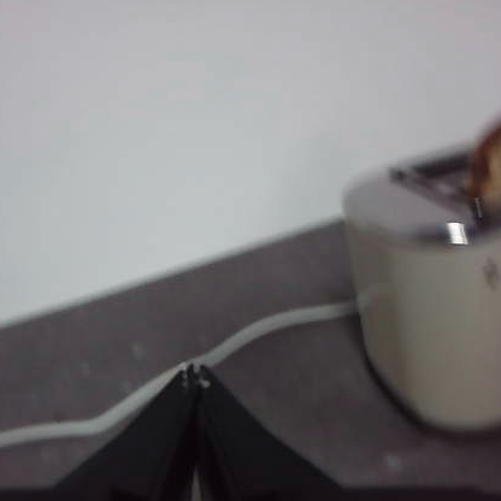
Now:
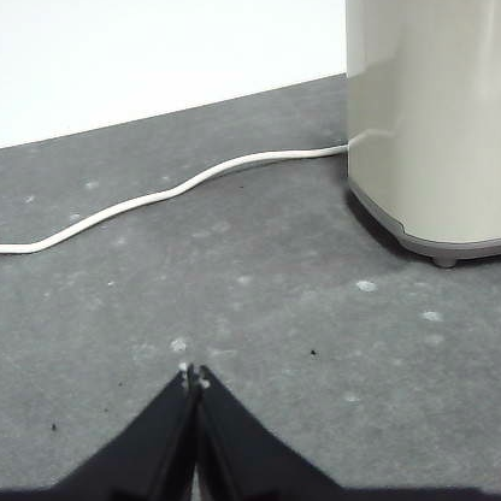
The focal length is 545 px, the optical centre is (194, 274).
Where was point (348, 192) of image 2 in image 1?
[367, 360]
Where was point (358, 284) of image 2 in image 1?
[386, 460]
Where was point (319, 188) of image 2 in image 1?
[342, 353]
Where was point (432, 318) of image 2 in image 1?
hidden
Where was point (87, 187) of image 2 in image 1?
[134, 352]
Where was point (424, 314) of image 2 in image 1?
hidden
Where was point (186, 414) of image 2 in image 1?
on the gripper
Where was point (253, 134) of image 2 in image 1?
[275, 288]
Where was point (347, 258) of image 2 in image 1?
[374, 432]
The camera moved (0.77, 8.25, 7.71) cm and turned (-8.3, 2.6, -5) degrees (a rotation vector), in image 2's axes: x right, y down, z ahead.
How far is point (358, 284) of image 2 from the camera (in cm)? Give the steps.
Match in image 1: (386, 460)
Lens distortion: small
Corrected for the turn = (386, 460) rotated by (8.3, -2.6, 5) degrees = (339, 388)
Shift in y = 388 − 284 = 104 px
Pixels from centre = 388 − 274 = 114 px
Depth = (focal length × move down − pixels from centre × move ahead) ÷ shift = (545 × 8.25 − 114 × 7.71) ÷ 104 = (4496.25 − 878.94) ÷ 104 = 3617.31 ÷ 104 = 34.8 cm
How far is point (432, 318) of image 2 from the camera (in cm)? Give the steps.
Match in image 1: hidden, so can't triangulate
Depth by eye ≈ 31.3 cm
